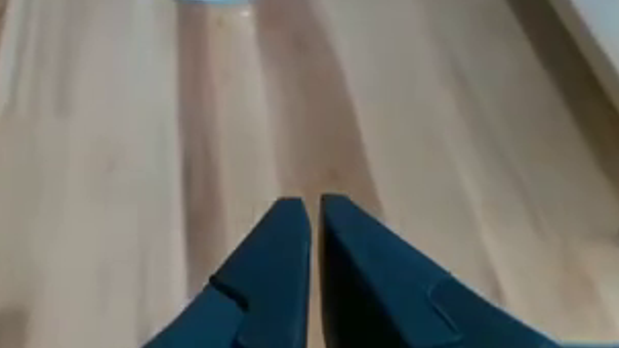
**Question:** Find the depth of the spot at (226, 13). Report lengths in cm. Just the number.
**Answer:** 36.3

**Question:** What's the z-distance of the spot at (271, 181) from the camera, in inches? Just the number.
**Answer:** 11.8

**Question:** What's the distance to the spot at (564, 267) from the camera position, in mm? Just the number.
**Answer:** 306

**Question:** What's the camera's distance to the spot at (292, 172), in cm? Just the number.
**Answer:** 30.4

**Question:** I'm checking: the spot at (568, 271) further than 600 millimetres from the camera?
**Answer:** No.

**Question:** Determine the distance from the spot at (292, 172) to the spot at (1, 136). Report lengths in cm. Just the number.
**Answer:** 13.0

